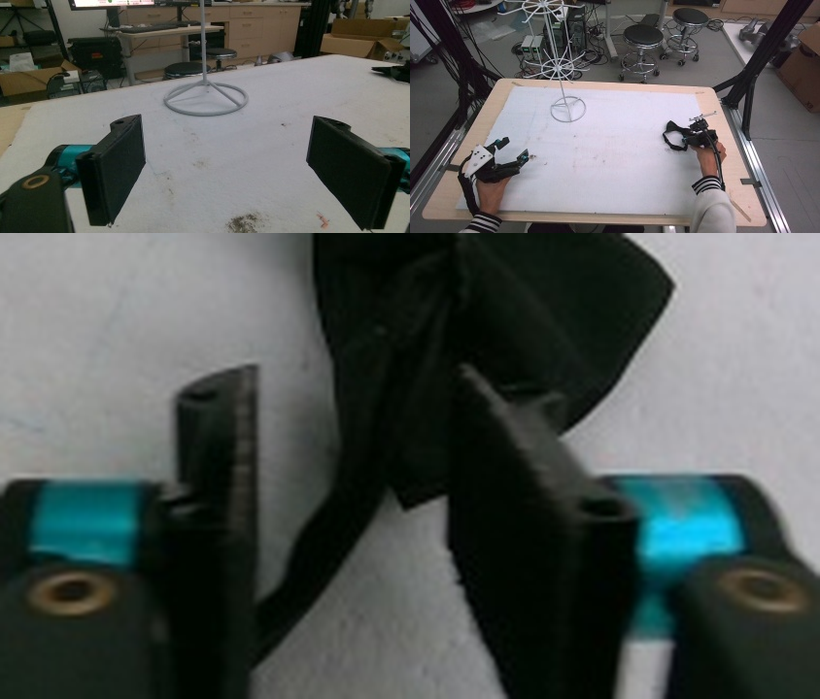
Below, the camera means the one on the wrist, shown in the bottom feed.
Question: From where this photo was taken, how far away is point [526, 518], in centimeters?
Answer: 8.3 cm

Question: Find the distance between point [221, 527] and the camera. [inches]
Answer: 2.9 in

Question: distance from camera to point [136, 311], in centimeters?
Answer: 12.1 cm

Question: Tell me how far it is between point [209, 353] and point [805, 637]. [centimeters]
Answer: 8.1 cm

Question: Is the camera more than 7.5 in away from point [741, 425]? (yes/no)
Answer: No

